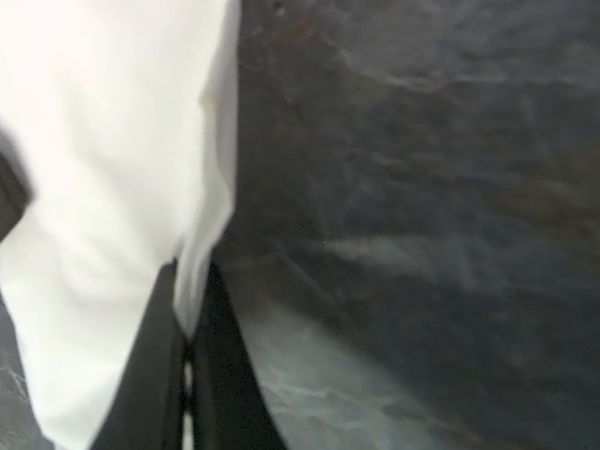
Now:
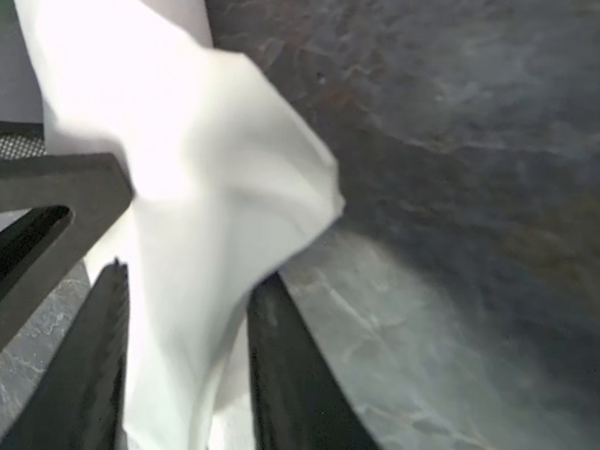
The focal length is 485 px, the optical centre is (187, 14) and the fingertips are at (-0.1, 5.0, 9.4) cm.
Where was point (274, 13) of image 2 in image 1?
out of view
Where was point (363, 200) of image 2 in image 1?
[329, 155]
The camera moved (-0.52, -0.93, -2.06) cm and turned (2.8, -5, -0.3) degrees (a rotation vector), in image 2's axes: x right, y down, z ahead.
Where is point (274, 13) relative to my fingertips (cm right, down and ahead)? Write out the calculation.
Same point in image 1: out of view, so can't triangulate
Estimated depth: about 10.6 cm
Right of the camera = (x - centre x) * depth / focal length = (274 - 187) * 10.6 / 485 = 1.9 cm
Down from the camera = (y - centre y) * depth / focal length = (13 - 14) * 10.6 / 485 = 0.0 cm
From the fingertips = (right, down, depth) - fingertips = (1.9, 0.0, 10.6) - (-0.1, 5.0, 9.4) = (2.0, -5.0, 1.2) cm
Would the fingertips close on that exact spot? no
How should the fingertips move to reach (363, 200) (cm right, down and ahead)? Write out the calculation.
Same point in image 1: (329, 155)
Lens distortion: small
Corrected for the turn = (329, 155) rotated by (-2.8, 5, 0.3) degrees = (378, 187)
Parallax in x = 378 - 363 = 15 px
Pixels from centre = 378 - 187 = 191 px
Depth = (focal length * move right - pixels from centre * move ahead) / parallax = (485 * (-0.52) - 191 * (-2.06)) / 15 = (-252.2 - (-393.46)) / 15 = 141.26 / 15 = 9.4 cm
Right of the camera: about 3.4 cm
Down from the camera: about 3.4 cm
From the fingertips = (right, down, depth) - fingertips = (3.4, 3.4, 9.4) - (-0.1, 5.0, 9.4) = (3.5, -1.6, 0.0) cm
Would the fingertips close on that exact spot? maybe
